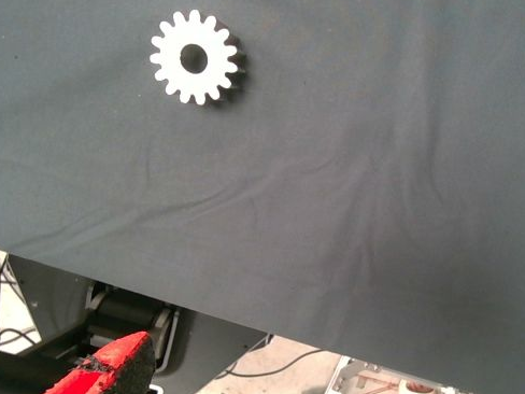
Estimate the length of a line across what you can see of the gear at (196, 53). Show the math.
Actual size ≈ 4.7 cm
Edge pixels: (168, 82), (222, 28)
Apparent size = √((222 - 168)² + (82 - 28)²) = 76 px
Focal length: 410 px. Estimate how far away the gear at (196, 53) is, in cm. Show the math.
Distance = focal length · actual size / apparent size = 410 · 4.7 / 76 = 25.4 cm
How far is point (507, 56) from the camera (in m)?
0.274
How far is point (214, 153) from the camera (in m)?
0.284
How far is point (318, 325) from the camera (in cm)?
32.2
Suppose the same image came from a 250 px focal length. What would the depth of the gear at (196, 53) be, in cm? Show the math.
Distance = focal length · actual size / apparent size = 250 · 4.7 / 76 = 15.5 cm
